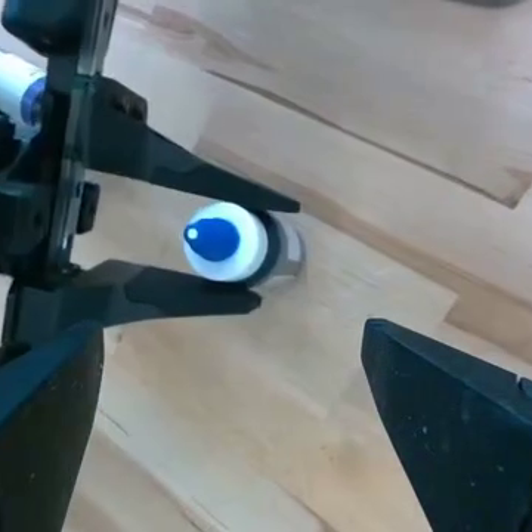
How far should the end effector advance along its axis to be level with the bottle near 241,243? 0.064 meters
